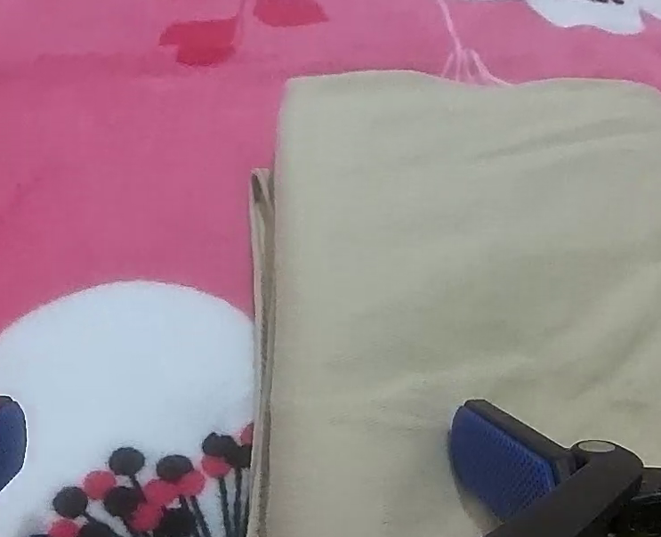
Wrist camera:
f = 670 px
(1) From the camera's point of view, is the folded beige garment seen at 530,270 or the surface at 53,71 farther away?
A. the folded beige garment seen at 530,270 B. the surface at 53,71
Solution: B.
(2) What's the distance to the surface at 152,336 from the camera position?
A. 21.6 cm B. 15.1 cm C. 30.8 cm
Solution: A.
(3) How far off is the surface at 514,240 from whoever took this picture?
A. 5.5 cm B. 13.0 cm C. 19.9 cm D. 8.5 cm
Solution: C.
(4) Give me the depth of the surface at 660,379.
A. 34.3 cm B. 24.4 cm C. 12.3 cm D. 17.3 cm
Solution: D.
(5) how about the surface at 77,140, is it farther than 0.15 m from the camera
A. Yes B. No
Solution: A.
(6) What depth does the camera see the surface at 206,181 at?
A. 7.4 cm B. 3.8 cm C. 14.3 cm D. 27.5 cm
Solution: D.
